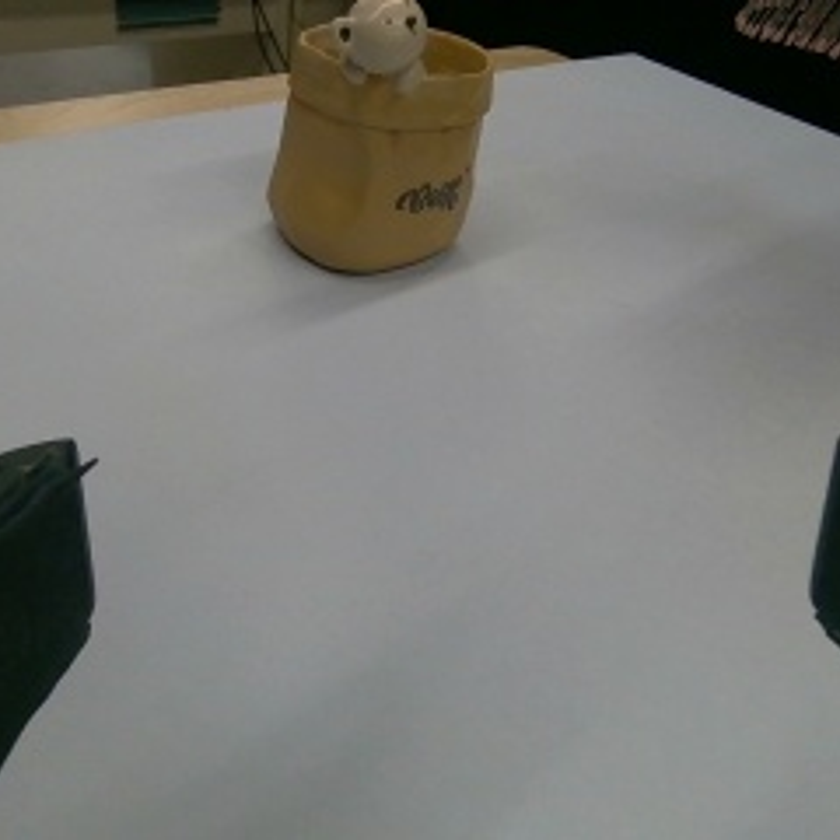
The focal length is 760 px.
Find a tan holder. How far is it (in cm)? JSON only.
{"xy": [372, 169], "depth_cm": 27.8}
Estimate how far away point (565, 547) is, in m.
0.213
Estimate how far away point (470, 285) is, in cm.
31.5
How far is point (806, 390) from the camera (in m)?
0.289
